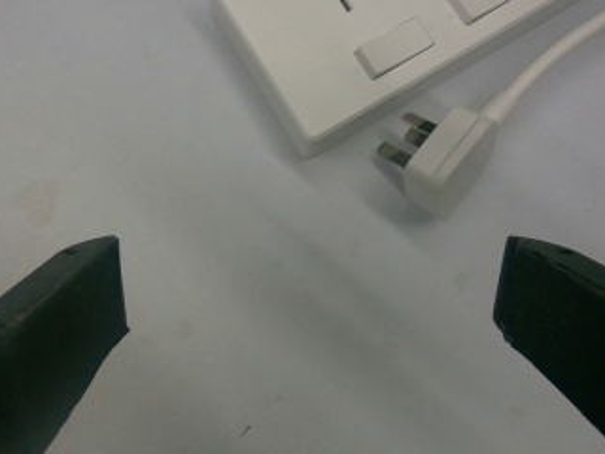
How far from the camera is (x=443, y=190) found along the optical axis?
0.15 m

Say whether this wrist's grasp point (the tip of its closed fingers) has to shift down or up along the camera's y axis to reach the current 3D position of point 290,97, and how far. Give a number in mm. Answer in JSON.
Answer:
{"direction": "up", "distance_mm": 59}

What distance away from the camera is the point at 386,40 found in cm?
16.3

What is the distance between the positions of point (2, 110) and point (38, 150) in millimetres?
26

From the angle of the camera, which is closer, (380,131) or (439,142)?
(439,142)

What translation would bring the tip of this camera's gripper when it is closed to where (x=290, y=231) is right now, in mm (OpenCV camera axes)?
(-5, -6, 68)

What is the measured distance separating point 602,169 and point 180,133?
0.19 metres

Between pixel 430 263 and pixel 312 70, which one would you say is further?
pixel 430 263

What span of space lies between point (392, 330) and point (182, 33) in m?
0.16

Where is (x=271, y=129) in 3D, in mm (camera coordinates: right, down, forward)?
(-14, -44, 184)

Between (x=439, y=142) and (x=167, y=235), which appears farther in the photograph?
(x=167, y=235)

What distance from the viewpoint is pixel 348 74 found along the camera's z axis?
16.2cm

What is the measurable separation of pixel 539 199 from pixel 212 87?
15.3cm

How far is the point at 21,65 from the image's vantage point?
0.18 meters

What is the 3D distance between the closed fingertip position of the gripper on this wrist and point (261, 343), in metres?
0.08

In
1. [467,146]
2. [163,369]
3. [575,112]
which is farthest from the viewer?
[575,112]

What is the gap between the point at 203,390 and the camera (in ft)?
0.56

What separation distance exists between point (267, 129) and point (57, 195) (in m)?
0.10

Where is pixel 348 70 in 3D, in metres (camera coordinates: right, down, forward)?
(0.018, -0.061, 0.162)

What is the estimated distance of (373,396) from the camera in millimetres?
175

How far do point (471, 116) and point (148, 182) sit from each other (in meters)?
0.13

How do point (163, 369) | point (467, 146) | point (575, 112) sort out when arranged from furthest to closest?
point (575, 112)
point (163, 369)
point (467, 146)

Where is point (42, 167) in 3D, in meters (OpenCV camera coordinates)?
(-0.118, -0.027, 0.177)

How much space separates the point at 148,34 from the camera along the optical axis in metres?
0.19

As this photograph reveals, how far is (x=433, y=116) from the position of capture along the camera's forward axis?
18.8 centimetres

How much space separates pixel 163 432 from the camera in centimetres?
16.9

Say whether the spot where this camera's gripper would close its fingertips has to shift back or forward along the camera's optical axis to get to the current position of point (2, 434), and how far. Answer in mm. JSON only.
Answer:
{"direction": "back", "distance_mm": 55}
